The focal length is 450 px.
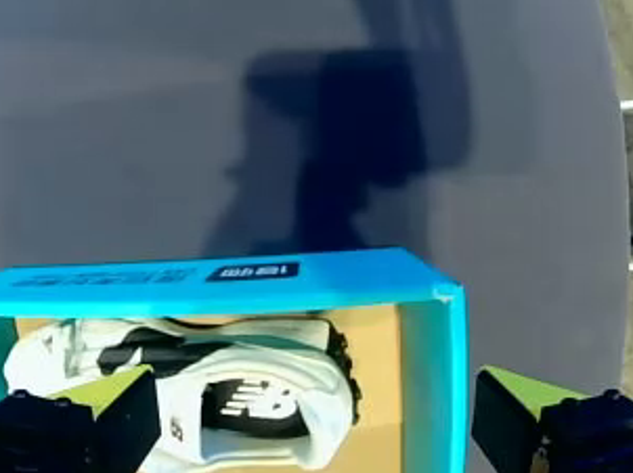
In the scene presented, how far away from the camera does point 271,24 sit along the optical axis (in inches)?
13.06

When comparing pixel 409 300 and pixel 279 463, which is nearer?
pixel 409 300

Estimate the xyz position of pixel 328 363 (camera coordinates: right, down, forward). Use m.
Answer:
(0.008, 0.085, 0.289)

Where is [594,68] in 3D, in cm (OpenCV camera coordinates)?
(26.4, -15.6, 33.8)

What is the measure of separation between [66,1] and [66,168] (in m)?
0.163

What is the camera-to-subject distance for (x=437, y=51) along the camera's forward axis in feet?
1.101

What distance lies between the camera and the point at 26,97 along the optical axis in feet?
1.095

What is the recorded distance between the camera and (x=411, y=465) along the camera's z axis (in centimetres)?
33.3

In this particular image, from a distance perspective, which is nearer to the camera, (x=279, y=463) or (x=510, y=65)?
(x=279, y=463)

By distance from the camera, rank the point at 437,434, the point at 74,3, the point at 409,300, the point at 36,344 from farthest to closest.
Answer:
1. the point at 74,3
2. the point at 36,344
3. the point at 437,434
4. the point at 409,300

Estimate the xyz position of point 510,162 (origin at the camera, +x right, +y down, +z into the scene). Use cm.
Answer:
(16.4, -6.1, 34.5)

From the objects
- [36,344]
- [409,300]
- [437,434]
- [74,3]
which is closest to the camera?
[409,300]

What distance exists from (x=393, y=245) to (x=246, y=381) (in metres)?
0.155

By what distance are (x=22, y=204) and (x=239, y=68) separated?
0.237 meters

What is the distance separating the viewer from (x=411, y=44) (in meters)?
0.335

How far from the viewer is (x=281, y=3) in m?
0.330

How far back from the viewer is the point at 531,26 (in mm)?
334

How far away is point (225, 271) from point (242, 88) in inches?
5.83

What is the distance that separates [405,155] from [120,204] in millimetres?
238

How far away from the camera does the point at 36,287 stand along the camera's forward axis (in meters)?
0.256

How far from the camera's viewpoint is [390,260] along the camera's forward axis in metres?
0.294

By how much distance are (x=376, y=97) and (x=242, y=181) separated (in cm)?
12.6

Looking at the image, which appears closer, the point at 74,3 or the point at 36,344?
the point at 36,344
